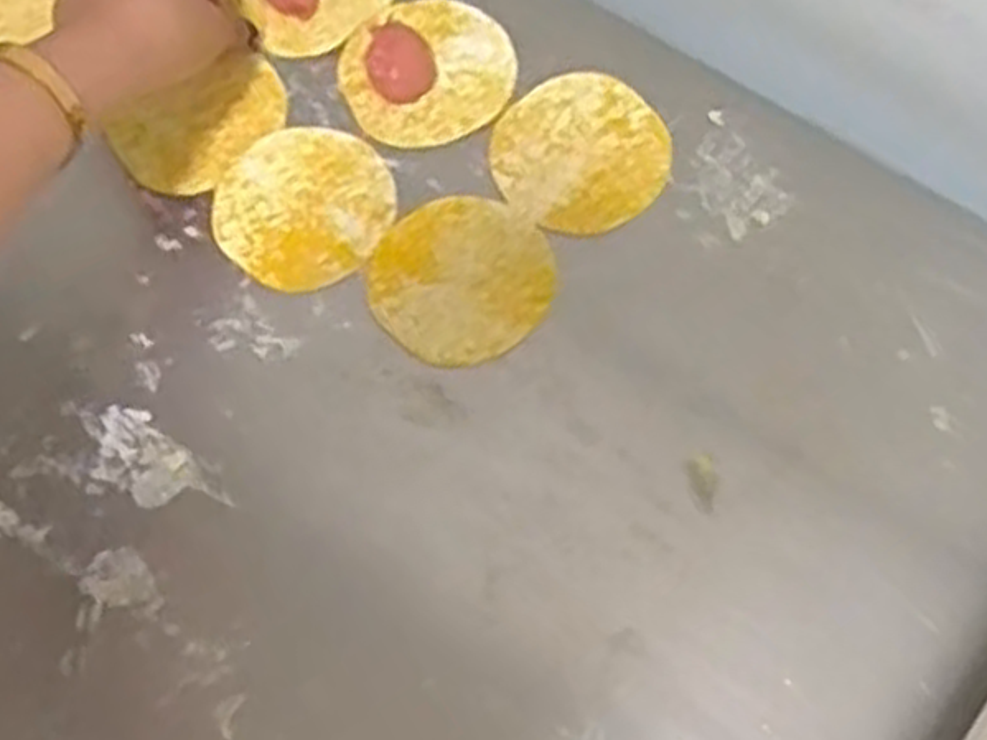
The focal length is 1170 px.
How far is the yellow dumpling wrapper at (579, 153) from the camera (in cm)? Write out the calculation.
Edges: (486, 155), (673, 155)
Actual size ≈ 9.0 cm
Size in pixels = 673 - 486 = 187 px
Depth = focal length * actual size / size in pixels = 1170 * 9.0 / 187 = 56.3 cm
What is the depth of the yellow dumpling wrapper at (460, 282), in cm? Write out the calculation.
Edges: (364, 282), (555, 282)
Actual size ≈ 8.9 cm
Size in pixels = 555 - 364 = 191 px
Depth = focal length * actual size / size in pixels = 1170 * 8.9 / 191 = 54.5 cm
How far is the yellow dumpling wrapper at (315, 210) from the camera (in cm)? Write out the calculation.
Edges: (211, 207), (397, 207)
Actual size ≈ 8.8 cm
Size in pixels = 397 - 211 = 186 px
Depth = focal length * actual size / size in pixels = 1170 * 8.8 / 186 = 55.4 cm
